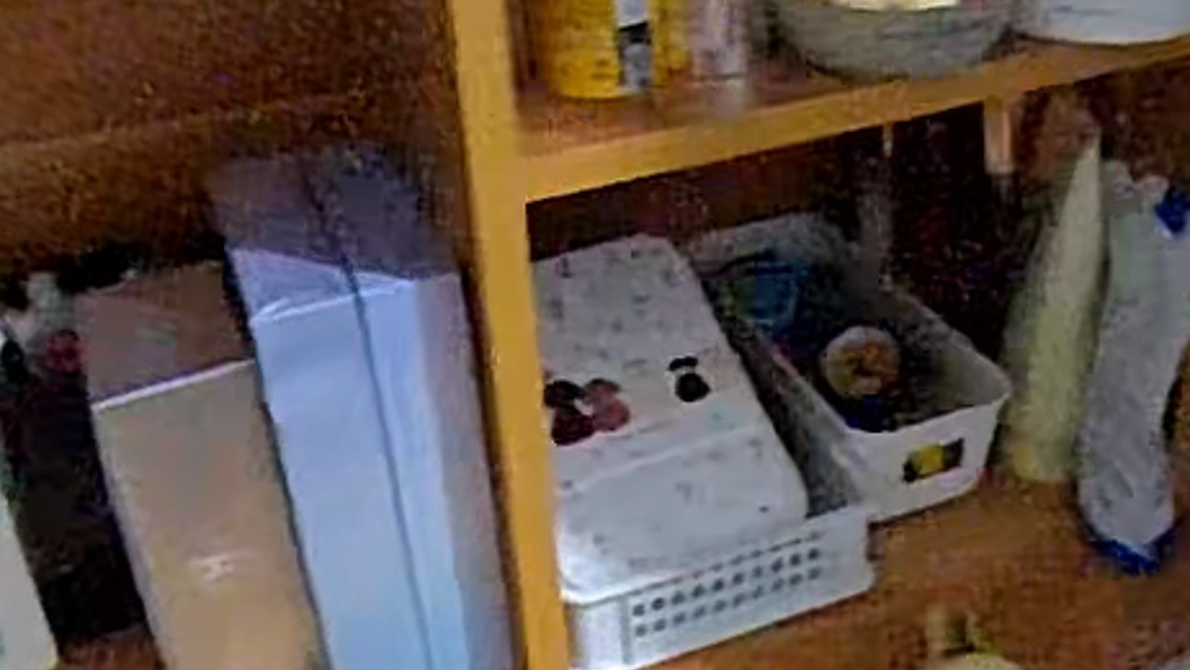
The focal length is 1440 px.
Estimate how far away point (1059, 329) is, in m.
0.638
